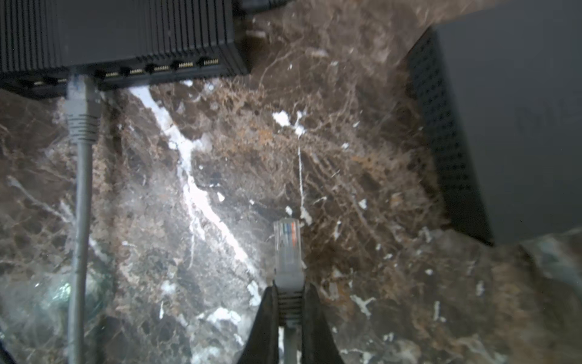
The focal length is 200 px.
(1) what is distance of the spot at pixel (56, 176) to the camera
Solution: The spot at pixel (56, 176) sits 12.8 cm from the camera.
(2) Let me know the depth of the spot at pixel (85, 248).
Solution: The z-distance from the camera to the spot at pixel (85, 248) is 11.3 cm.
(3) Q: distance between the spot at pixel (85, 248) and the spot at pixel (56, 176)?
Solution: The vector from the spot at pixel (85, 248) to the spot at pixel (56, 176) has a length of 5.3 cm.
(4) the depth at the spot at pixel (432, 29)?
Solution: Measured from the camera, the spot at pixel (432, 29) is 9.7 cm away.
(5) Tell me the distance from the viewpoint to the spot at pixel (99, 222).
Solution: From the lens, the spot at pixel (99, 222) is about 12.6 cm away.
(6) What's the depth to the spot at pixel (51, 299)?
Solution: From the look of it, the spot at pixel (51, 299) is 12.7 cm from the camera.
